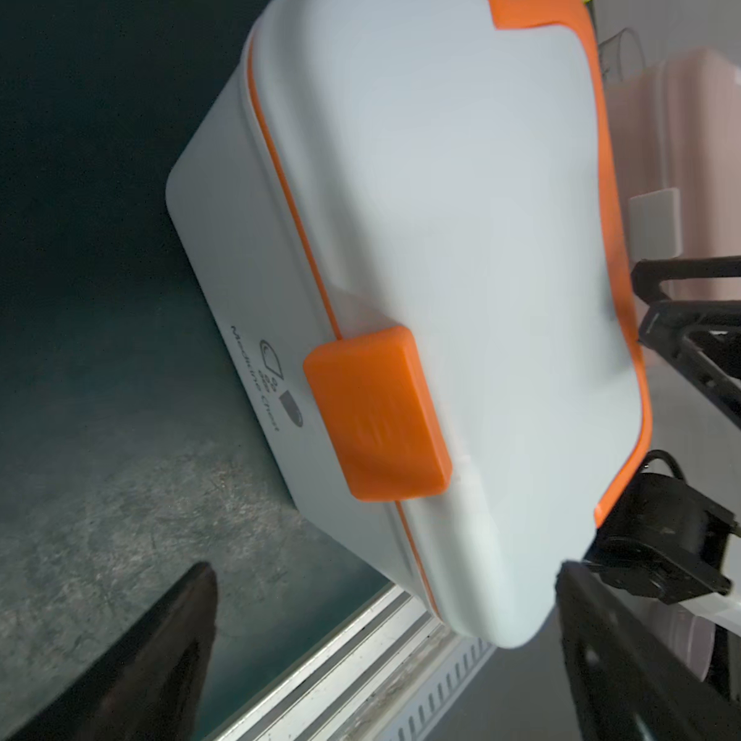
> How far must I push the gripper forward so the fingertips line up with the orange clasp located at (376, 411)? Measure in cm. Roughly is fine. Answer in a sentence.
Along the gripper's pointing direction, the orange clasp located at (376, 411) lies ahead of the fingertips by 4 centimetres.
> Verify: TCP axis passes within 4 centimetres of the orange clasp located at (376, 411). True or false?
True.
